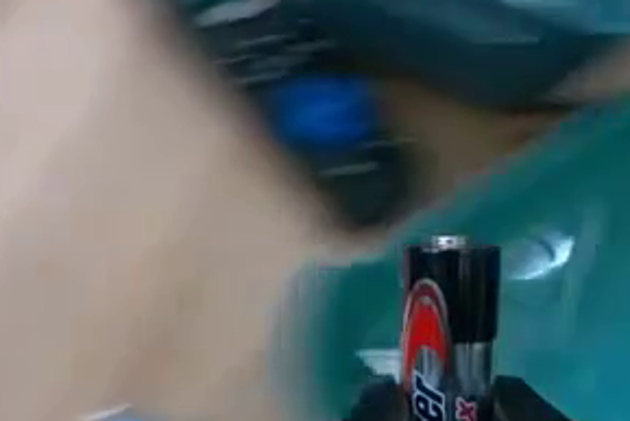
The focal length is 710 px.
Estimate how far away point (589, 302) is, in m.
0.277
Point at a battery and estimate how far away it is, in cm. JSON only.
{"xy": [452, 265], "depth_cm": 9.7}
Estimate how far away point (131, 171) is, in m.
0.252
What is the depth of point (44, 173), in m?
0.245
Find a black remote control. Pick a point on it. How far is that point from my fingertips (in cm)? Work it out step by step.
Where the fingertips would meet: at (456, 418), depth ≈ 11.0 cm
Black remote control: at (258, 35), depth ≈ 25.2 cm
Ahead = object depth - fingertip depth = 25.2 - 11.0 = 14.2 cm
Right of the fingertips ≈ -5.7 cm
Down from the fingertips ≈ -11.2 cm
Straight-line distance = √(ahead² + right² + down²) = √(14.2² + (-5.7)² + (-11.2)²) = 19.0 cm
